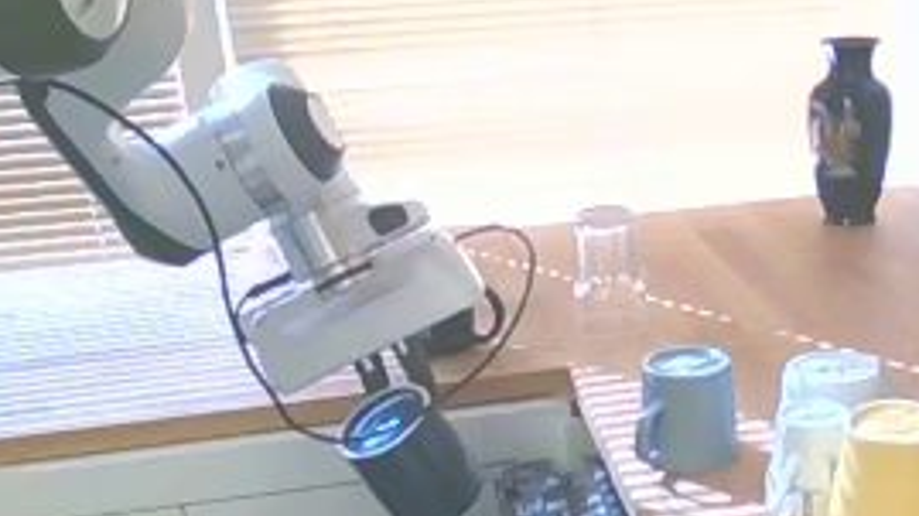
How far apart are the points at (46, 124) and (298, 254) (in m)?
0.27
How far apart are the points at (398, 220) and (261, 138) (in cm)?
14.2
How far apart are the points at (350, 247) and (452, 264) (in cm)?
8.5
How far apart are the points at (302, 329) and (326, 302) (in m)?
0.03
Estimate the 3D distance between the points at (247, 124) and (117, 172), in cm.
10.4
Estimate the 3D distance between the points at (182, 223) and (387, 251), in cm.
16.9
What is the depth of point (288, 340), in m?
1.13
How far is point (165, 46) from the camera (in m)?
0.81
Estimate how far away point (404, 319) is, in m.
1.12
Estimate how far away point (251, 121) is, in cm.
98.9
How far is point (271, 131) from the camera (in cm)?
98.8
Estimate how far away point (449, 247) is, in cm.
110.5
